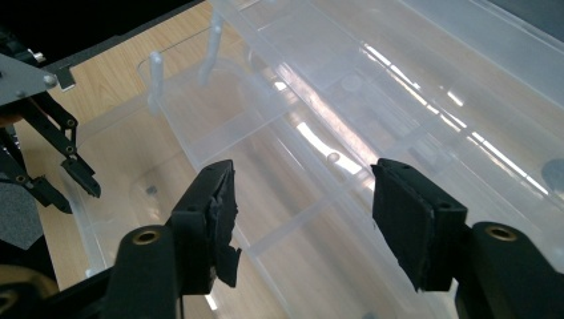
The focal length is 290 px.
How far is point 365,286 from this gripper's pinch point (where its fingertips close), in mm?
220

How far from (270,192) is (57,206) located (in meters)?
0.199

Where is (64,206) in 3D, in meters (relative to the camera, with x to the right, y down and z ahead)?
(-0.185, 0.040, 0.244)

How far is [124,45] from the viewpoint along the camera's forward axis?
1.552ft

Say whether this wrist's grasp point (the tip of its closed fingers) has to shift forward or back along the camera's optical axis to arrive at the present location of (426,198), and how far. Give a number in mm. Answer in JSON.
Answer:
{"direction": "back", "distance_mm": 41}

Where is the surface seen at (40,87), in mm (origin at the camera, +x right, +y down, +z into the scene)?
(-152, -46, 180)

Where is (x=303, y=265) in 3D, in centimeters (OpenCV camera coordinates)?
(2.3, 10.8, 29.5)

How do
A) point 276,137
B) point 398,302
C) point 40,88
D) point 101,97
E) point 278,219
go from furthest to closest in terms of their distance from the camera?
point 101,97 > point 276,137 > point 278,219 > point 398,302 > point 40,88

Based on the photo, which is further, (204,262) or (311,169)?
(311,169)

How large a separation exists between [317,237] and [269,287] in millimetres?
70

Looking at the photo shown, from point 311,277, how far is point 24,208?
47.17 inches

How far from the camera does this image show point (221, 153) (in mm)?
361

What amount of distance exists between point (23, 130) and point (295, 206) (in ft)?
1.337

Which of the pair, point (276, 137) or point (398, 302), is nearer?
point (398, 302)

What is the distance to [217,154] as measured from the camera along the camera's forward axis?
360mm

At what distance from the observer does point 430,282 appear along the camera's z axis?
7.2cm

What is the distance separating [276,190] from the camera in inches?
13.20

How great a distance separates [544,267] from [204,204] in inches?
2.86

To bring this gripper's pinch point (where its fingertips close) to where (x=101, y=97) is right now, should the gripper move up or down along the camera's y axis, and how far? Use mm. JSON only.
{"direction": "up", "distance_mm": 98}

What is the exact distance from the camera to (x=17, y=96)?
0.575ft

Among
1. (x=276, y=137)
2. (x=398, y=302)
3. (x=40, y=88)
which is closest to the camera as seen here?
(x=40, y=88)

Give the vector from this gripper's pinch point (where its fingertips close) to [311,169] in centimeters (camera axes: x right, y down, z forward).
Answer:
(2.7, 0.5, 22.8)

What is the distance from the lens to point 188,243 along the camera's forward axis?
0.228 feet

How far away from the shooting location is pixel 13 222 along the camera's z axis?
3.318 ft

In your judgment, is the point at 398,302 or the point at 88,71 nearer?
the point at 398,302

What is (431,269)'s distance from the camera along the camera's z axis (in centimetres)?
7.1

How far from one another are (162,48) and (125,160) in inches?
7.96
